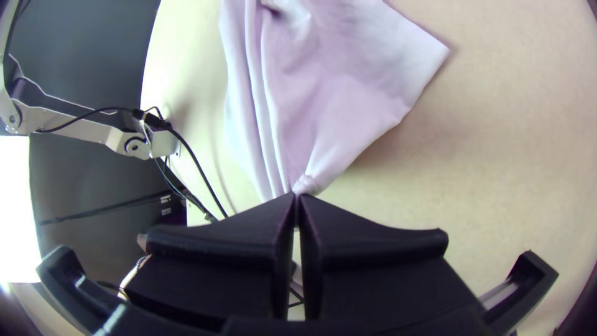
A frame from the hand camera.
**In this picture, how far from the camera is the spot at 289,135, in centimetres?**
approx. 18.1 centimetres

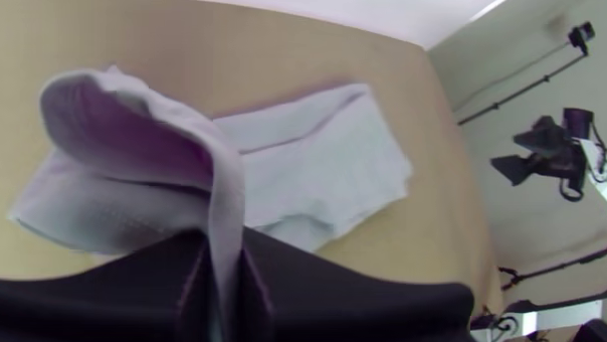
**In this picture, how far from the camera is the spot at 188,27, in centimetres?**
approx. 37.2 centimetres

